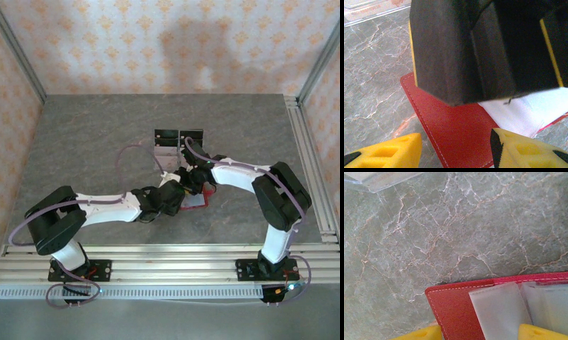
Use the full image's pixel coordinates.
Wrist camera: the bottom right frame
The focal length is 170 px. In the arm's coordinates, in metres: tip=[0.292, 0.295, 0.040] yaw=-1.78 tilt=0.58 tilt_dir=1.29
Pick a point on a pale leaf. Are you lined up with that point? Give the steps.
Pale leaf: at (500, 326)
Where the gripper would land: (486, 323)
Error right in the picture ~ 0.008 m
Error up in the picture ~ 0.001 m
Picture right, in the arm's axes = (cos(yaw), sin(yaw)) = (cos(-1.78), sin(-1.78)) = (-0.208, -0.978)
Picture up, in the arm's axes = (-sin(yaw), cos(yaw)) = (0.978, -0.208)
Move = error right * picture right + error up * picture up = 0.008 * (-0.208, -0.978) + 0.001 * (0.978, -0.208) = (-0.001, -0.008) m
Goal = tip + move = (0.292, 0.295) + (-0.001, -0.008) = (0.291, 0.287) m
Length of the move = sqrt((-0.001)**2 + (-0.008)**2) = 0.008 m
Lined up (within 0.02 m)? 0.008 < 0.02, so yes
